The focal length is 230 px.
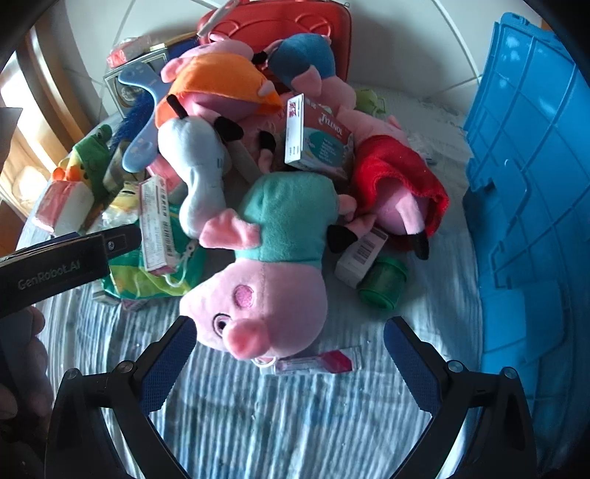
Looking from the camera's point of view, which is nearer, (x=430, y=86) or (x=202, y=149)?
(x=202, y=149)

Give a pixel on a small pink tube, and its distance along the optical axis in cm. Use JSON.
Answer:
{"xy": [317, 363], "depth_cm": 19.1}

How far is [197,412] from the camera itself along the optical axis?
6.86 inches

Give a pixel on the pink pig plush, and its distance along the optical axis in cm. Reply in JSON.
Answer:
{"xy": [265, 280], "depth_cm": 17.1}

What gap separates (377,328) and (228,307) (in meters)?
0.14

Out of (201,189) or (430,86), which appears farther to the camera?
(430,86)

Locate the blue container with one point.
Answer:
(534, 221)

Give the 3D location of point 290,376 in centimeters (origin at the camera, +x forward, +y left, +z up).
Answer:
(19.0, 0.1, -12.0)

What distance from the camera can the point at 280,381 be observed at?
0.618ft

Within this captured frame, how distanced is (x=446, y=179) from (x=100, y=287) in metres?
0.52

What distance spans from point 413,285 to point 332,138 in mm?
177

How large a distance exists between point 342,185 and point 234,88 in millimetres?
153

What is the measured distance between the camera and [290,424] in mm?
165

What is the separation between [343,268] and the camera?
0.702 ft

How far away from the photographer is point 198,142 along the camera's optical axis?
17.8cm

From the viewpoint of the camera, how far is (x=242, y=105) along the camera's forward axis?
19.5 centimetres

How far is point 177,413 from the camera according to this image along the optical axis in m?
0.17

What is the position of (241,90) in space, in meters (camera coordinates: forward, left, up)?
(0.178, 0.049, 0.156)

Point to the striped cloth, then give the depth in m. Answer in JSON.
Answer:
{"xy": [295, 424], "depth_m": 0.165}

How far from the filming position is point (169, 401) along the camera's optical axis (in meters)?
0.18
